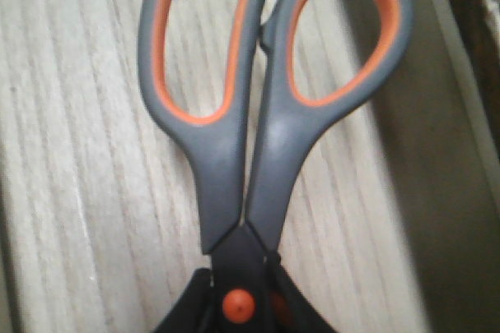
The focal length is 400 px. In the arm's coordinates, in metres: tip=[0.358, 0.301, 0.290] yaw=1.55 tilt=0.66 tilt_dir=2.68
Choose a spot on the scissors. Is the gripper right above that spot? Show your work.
Scissors: pixel (245, 303)
Where the gripper would land: (244, 298)
Offset right in the picture ~ -0.003 m
Offset up in the picture ~ 0.000 m
Picture right, in the arm's axes = (cos(yaw), sin(yaw)) = (cos(1.55), sin(1.55)) = (0.021, 1.000)
Picture up, in the arm's axes = (-sin(yaw), cos(yaw)) = (-1.000, 0.021)
Move = offset right * picture right + offset up * picture up = -0.003 * (0.021, 1.000) + 0.000 * (-1.000, 0.021) = (0.000, -0.003) m
New position = tip + move = (0.358, 0.301) + (0.000, -0.003) = (0.358, 0.298) m
Length of the move = sqrt(0.000**2 + (-0.003)**2) = 0.003 m
Lined up (within 0.02 m)? 0.003 < 0.02, so yes
